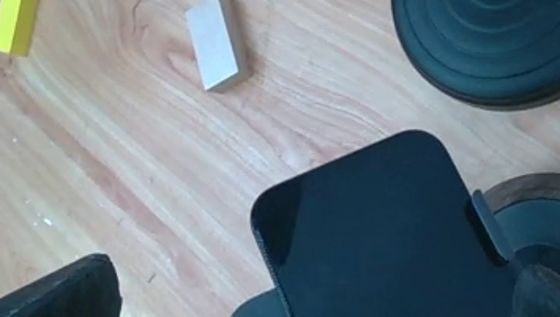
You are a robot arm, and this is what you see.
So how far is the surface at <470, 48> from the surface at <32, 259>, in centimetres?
Roughly 33.8 centimetres.

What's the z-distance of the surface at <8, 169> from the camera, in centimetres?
Roughly 50.3 centimetres.

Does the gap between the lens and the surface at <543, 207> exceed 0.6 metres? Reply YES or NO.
NO.

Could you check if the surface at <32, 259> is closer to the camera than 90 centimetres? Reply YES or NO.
YES.

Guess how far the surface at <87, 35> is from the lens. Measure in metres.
Roughly 0.465 metres.

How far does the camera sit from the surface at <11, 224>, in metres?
Roughly 0.496 metres.

